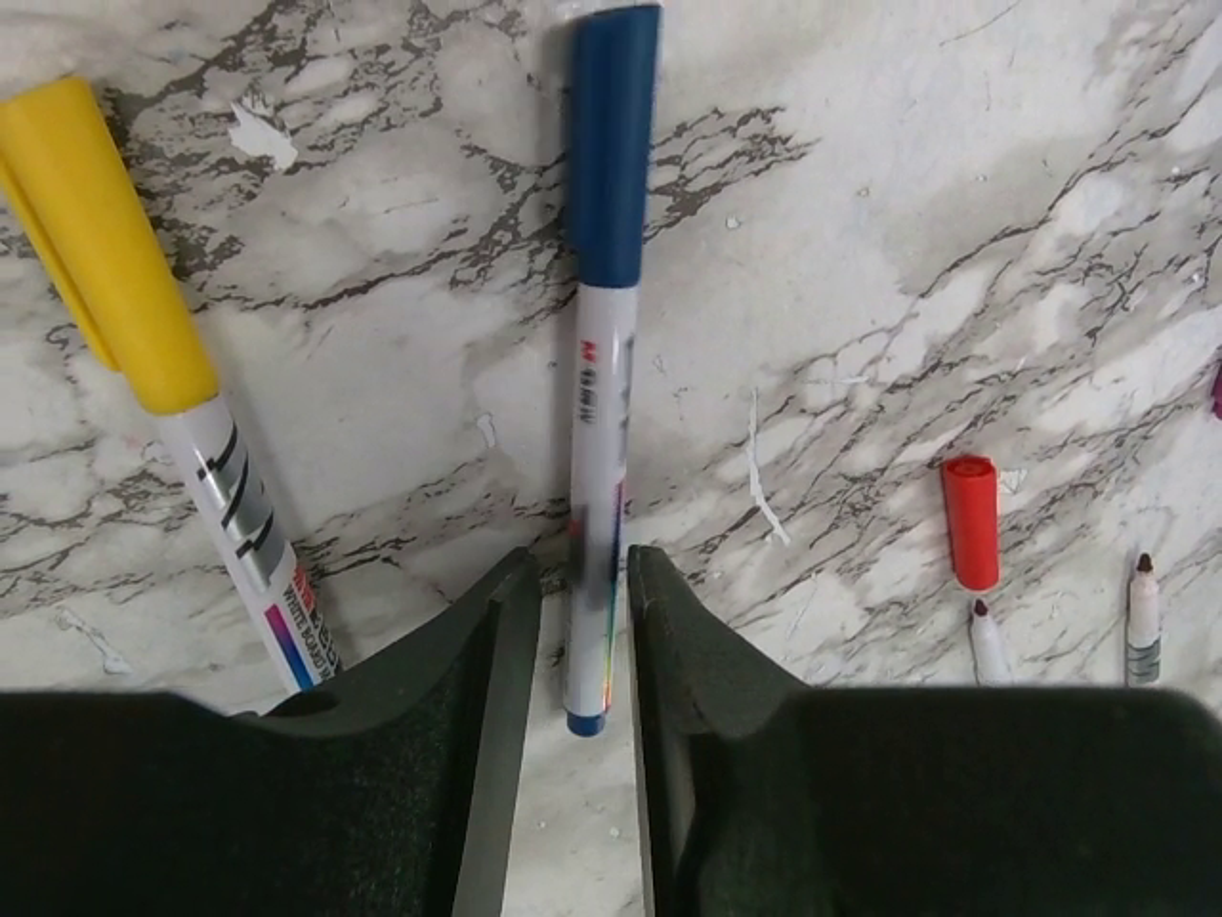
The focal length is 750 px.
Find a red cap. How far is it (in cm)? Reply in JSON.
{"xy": [969, 476], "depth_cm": 18.2}
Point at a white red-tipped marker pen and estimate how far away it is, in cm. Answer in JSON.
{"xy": [1142, 640], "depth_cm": 25.9}
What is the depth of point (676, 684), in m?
0.080
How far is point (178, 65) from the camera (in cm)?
9.7
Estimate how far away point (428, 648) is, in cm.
9.2
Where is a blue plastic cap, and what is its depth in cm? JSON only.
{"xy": [587, 726], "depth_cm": 16.5}
